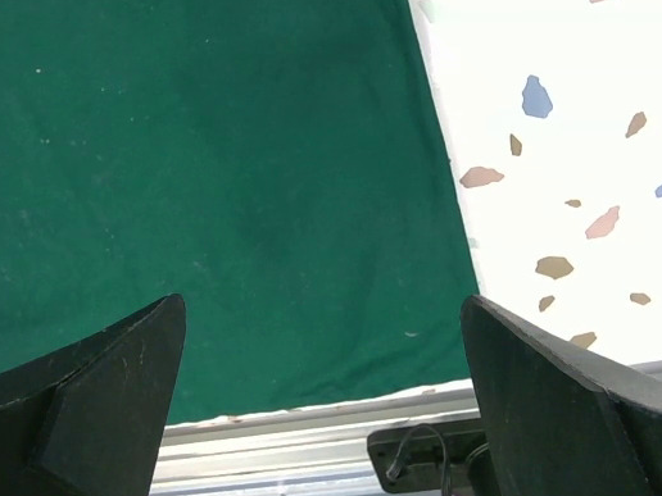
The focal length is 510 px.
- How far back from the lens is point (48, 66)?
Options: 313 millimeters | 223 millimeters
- 223 millimeters
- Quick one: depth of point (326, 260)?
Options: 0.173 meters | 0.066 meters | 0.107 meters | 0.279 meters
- 0.279 meters
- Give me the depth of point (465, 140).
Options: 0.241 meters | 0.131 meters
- 0.241 meters
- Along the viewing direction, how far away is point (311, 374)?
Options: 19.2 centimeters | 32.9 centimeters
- 32.9 centimeters
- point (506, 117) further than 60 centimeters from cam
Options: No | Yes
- No
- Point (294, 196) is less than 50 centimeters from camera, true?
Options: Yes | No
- Yes
